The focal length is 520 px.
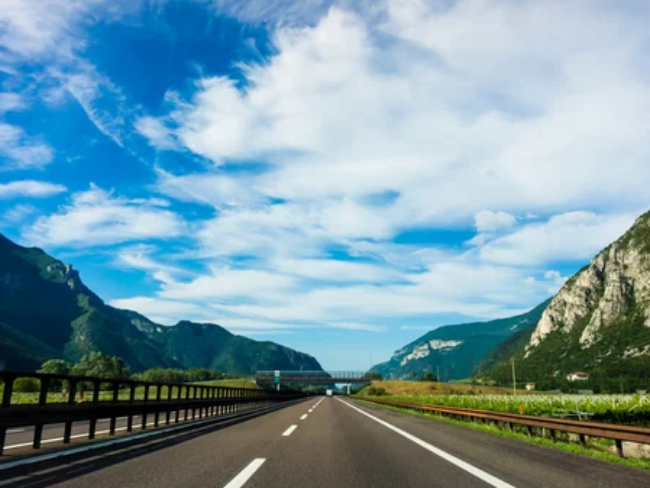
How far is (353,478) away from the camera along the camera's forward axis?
692 centimetres

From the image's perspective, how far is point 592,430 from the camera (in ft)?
36.7

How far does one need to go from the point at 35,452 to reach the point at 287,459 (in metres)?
4.06

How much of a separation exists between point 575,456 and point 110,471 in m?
8.23

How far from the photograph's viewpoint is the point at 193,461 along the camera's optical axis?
8173 mm

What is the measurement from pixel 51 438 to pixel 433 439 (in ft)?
29.4

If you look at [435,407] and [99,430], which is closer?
[99,430]

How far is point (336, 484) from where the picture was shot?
6.46m

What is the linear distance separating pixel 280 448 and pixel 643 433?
665 centimetres

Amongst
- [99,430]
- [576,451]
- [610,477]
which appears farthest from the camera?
[99,430]

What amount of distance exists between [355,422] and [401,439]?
7782mm

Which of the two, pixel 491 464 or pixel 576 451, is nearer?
pixel 491 464

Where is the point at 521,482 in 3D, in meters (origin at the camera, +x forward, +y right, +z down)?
(6.76, 2.54, 3.09)

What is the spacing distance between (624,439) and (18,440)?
40.9ft

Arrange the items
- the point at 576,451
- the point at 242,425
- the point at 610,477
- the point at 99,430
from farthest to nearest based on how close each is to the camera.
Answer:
the point at 242,425, the point at 99,430, the point at 576,451, the point at 610,477

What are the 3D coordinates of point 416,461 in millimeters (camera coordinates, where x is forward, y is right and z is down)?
(8726, 1519, 3631)

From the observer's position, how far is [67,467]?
285 inches

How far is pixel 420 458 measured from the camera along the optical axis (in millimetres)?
9109

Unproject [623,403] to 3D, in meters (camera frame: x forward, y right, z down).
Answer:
(26.05, 14.79, 7.95)

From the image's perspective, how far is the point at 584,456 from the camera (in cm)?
1003

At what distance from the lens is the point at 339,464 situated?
8252mm

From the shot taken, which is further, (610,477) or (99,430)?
(99,430)

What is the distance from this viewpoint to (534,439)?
1373 cm
